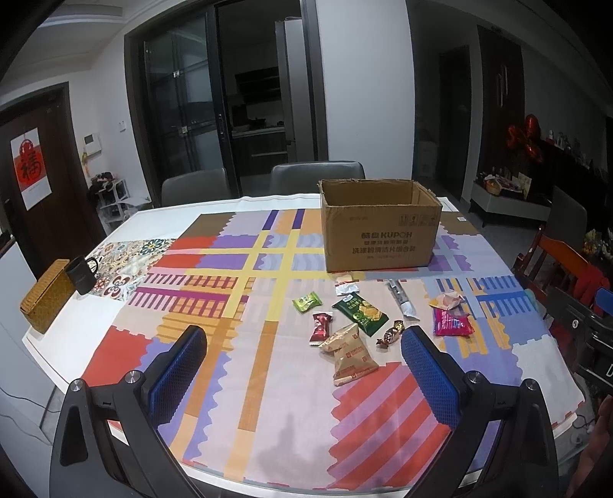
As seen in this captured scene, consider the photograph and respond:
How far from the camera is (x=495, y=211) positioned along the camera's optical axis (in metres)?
1.825

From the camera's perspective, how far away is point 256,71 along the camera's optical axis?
2.654 meters

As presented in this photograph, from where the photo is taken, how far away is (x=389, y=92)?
115.5 cm

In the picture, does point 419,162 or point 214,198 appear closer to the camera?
point 214,198

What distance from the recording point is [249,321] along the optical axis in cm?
40.2

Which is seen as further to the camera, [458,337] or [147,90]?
[147,90]

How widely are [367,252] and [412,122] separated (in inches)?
52.84

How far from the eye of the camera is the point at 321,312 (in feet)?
1.347

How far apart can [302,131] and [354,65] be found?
63.5cm

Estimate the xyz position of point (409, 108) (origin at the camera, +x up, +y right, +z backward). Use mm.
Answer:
(996, 695, -1193)

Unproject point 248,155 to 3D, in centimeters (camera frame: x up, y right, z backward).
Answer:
(163.8, -86.9, -336.4)

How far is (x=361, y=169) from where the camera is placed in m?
0.851

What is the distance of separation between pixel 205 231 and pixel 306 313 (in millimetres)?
469

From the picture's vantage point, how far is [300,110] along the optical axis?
56.56 inches

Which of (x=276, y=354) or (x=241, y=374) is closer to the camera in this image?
(x=241, y=374)

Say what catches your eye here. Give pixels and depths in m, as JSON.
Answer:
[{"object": "tabletop", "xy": [290, 441], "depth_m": 0.234}, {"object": "cardboard box", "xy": [379, 237], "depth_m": 0.434}]

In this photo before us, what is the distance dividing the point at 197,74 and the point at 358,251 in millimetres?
1824

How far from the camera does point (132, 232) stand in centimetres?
79.3
